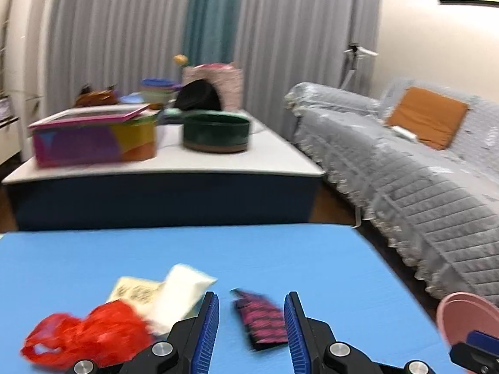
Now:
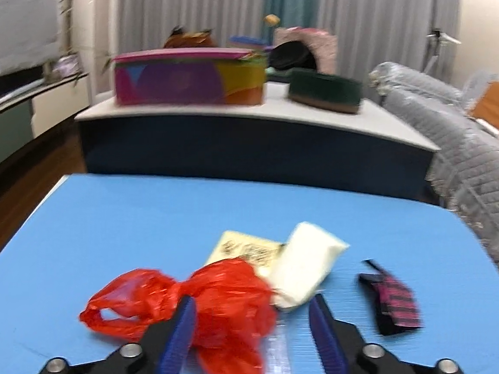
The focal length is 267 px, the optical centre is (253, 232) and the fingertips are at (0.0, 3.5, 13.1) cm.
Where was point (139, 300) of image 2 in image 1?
[58, 336]
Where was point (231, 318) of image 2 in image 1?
[106, 346]
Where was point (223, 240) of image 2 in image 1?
[118, 285]
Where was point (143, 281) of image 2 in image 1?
[58, 322]
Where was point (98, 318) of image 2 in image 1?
[33, 352]
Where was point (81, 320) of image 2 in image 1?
[22, 354]
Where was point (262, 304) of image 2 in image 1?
[134, 333]
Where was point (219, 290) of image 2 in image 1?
[99, 325]
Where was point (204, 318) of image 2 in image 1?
[88, 346]
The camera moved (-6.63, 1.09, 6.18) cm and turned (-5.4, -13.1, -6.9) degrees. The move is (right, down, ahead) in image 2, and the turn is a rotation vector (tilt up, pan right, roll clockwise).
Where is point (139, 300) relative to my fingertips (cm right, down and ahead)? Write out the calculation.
Match in image 1: (58, 336)
Lens distortion: too large to triangulate
Depth: about 17.1 cm
Right of the camera: about -8.0 cm
Down from the camera: about 4.8 cm
Offset = (right, down, depth) - fingertips = (-8.0, 4.8, 17.1) - (0.0, 3.5, 13.1) = (-8.0, 1.3, 4.0) cm
Would closing now pinch that exact spot? no
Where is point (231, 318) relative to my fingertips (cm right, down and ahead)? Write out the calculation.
Match in image 1: (106, 346)
Lens distortion: too large to triangulate
Depth: about 14.0 cm
Right of the camera: about -1.2 cm
Down from the camera: about 4.7 cm
Offset = (right, down, depth) - fingertips = (-1.2, 4.7, 14.0) - (0.0, 3.5, 13.1) = (-1.2, 1.2, 0.9) cm
Would closing now pinch that exact spot? maybe
